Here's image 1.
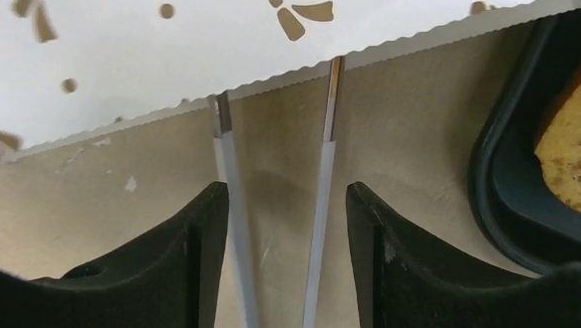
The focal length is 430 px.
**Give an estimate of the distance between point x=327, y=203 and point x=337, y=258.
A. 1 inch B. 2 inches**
A. 1 inch

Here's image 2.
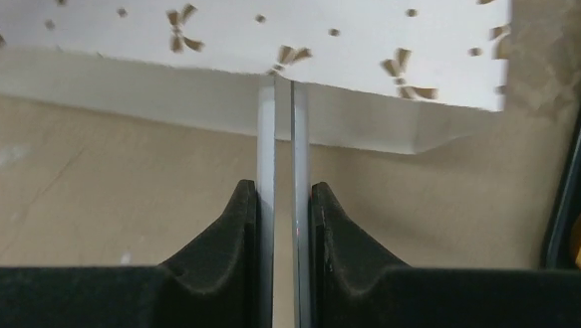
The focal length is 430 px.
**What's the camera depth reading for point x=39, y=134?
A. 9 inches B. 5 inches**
A. 9 inches

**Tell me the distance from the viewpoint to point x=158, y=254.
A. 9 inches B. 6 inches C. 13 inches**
A. 9 inches

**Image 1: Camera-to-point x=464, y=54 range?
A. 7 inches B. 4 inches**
A. 7 inches

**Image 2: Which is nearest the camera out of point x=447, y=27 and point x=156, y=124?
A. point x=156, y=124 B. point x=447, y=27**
B. point x=447, y=27

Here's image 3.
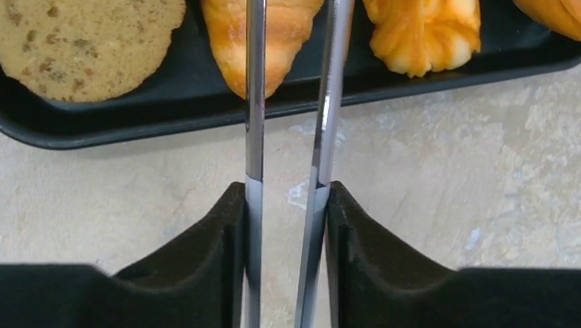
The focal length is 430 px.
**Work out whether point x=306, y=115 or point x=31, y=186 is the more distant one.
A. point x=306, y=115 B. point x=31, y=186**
A. point x=306, y=115

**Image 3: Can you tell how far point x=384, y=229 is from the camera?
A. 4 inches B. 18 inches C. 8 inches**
A. 4 inches

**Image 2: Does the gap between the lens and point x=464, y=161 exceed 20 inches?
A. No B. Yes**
A. No

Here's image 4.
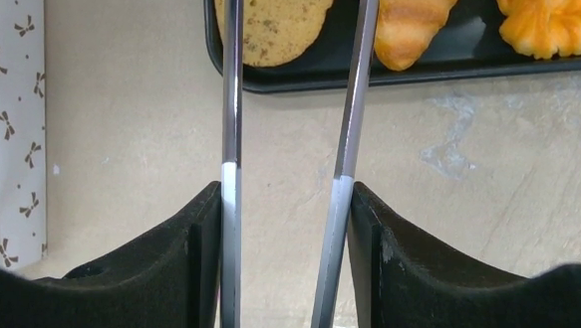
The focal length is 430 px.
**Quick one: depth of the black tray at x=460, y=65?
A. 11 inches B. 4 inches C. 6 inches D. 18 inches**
A. 11 inches

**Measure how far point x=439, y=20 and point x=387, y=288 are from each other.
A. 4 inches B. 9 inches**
B. 9 inches

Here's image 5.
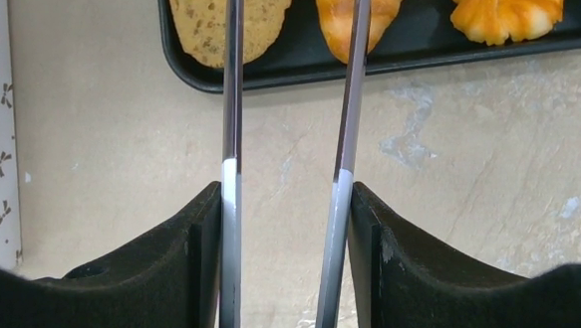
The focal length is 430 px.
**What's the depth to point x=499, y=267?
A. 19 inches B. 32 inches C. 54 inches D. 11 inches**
D. 11 inches

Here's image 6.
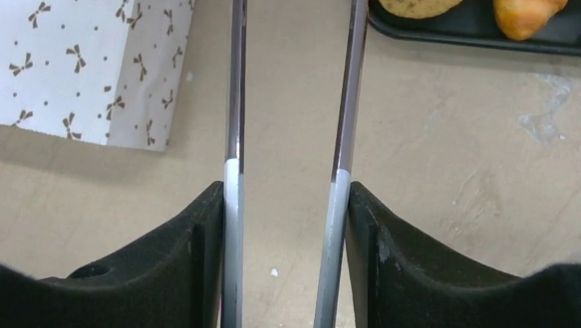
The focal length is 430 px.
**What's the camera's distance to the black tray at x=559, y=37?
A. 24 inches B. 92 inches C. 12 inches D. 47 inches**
C. 12 inches

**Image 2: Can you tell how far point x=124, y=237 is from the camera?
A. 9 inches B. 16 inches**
A. 9 inches

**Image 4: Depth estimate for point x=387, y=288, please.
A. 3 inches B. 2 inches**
A. 3 inches

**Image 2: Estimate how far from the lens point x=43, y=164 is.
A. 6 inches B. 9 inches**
B. 9 inches

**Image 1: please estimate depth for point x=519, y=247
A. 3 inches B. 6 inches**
B. 6 inches

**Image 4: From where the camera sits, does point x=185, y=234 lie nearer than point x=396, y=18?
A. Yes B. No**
A. Yes

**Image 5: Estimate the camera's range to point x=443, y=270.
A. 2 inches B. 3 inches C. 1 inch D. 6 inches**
B. 3 inches

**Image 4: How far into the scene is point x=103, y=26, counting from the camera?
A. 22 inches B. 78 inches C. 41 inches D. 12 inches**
D. 12 inches

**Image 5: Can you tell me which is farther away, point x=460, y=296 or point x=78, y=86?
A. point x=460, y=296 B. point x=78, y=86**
B. point x=78, y=86

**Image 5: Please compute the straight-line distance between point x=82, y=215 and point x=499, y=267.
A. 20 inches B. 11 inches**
B. 11 inches

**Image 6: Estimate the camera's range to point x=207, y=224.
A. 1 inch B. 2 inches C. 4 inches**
C. 4 inches

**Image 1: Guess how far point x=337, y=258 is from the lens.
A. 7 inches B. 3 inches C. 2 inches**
A. 7 inches

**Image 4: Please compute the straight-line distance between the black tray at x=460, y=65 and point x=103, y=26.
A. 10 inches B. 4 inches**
A. 10 inches

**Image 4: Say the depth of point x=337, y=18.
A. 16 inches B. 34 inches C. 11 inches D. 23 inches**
C. 11 inches

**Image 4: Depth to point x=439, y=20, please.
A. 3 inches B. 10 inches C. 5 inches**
B. 10 inches

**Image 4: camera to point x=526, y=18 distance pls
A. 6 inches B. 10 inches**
B. 10 inches

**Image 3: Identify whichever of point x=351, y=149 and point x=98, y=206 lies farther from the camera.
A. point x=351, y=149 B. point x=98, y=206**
A. point x=351, y=149

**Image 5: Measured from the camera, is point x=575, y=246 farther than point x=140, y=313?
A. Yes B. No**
A. Yes

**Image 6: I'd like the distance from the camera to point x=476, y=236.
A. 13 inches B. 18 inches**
A. 13 inches

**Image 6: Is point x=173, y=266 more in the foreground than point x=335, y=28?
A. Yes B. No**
A. Yes

